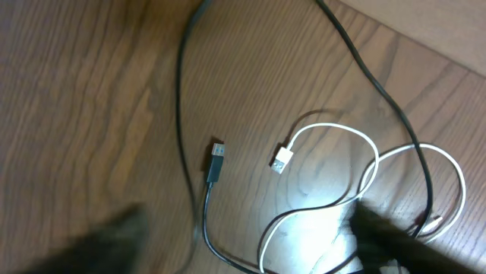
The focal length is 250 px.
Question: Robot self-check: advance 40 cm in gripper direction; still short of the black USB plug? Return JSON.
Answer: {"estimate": false}

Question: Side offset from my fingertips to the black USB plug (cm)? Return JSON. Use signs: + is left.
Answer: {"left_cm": 2.4}

